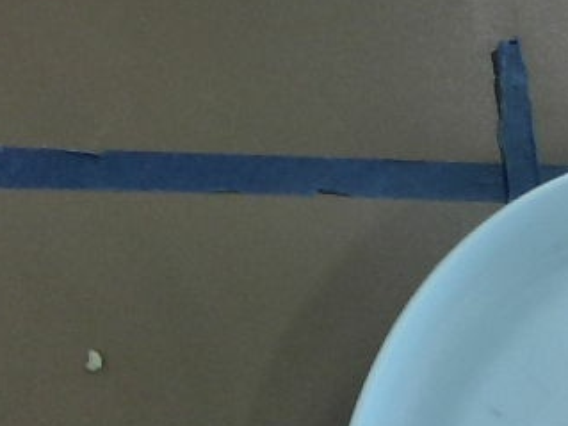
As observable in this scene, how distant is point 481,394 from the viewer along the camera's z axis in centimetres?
17.1

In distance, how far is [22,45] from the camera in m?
0.198

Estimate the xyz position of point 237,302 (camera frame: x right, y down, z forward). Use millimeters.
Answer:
(-10, 19, 181)

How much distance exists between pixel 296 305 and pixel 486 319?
0.041 metres

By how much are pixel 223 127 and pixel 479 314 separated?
7.3 centimetres

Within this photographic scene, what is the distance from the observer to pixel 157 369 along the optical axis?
0.571 feet

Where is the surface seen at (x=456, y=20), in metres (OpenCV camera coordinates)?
(0.046, -0.051, 0.216)

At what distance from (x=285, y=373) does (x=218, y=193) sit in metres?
0.043

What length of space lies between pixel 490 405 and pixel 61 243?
9.7cm

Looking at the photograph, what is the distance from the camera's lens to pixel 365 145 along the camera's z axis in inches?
7.82

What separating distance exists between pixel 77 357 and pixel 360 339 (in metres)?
0.060

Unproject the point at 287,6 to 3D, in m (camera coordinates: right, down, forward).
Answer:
(0.001, -0.053, 0.211)

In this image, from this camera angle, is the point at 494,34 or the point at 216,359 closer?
the point at 216,359

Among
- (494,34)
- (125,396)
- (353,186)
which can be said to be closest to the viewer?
(125,396)

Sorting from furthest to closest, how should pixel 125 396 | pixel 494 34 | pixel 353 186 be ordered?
1. pixel 494 34
2. pixel 353 186
3. pixel 125 396

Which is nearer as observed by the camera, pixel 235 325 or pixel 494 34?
pixel 235 325

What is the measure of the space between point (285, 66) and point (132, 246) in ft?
0.193

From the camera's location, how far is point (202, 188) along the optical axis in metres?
0.189

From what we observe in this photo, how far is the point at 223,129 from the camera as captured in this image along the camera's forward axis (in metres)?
0.196

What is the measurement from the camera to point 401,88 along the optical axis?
206 mm

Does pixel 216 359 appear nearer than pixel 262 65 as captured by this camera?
Yes

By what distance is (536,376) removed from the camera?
174 mm

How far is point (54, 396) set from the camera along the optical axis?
6.68 inches
